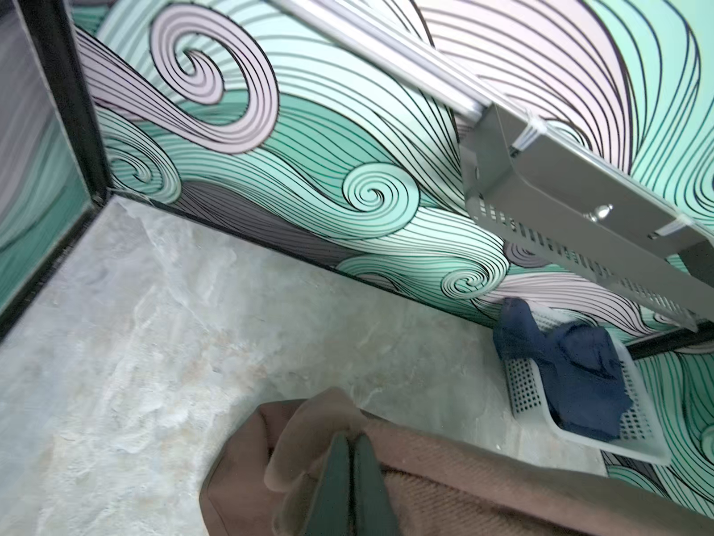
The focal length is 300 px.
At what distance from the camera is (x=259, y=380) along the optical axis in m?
0.465

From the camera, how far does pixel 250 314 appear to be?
1.673ft

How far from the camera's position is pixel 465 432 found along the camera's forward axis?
57.9cm

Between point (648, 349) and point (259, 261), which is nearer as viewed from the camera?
point (259, 261)

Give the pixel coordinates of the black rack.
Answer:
[574,209]

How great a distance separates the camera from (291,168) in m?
0.488

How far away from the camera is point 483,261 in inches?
24.31

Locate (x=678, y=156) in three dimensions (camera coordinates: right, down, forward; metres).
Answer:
(0.416, -0.135, 0.407)

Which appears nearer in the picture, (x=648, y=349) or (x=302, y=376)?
(x=302, y=376)

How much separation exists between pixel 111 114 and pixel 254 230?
265 mm

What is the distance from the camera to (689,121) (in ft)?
1.229

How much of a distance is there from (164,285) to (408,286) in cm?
48.1

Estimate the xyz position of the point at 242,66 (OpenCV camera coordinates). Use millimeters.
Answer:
(-145, -237, 379)

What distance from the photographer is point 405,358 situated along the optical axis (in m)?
0.600

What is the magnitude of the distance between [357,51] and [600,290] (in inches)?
25.55

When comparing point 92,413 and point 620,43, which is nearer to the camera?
point 620,43

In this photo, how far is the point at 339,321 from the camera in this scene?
0.578 metres

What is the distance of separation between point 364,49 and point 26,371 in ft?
1.763
